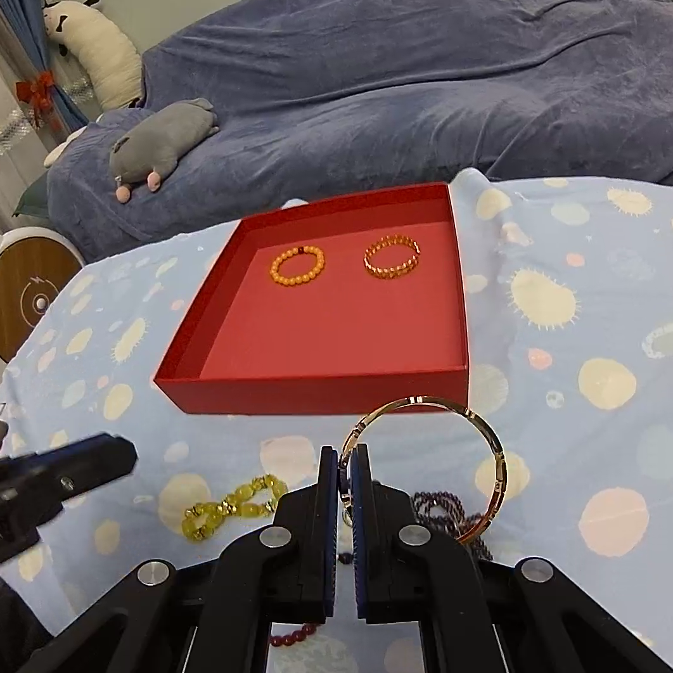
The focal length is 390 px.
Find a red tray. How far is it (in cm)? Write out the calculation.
Position in the image: (348, 341)
Edge pixels: (182, 321), (463, 291)
Span in the image = √((463 − 182)² + (321 − 291)²) = 283 px
Real span ≈ 25.2 cm
Distance = focal length × real span / span in the image = 390 × 25.2 / 283 = 34.7 cm
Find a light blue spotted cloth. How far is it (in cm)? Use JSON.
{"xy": [658, 375], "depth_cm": 22.3}
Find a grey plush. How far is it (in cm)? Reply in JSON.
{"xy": [147, 155], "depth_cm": 93.8}
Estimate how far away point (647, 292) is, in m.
0.269
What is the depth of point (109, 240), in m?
1.079
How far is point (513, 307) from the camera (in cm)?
28.6
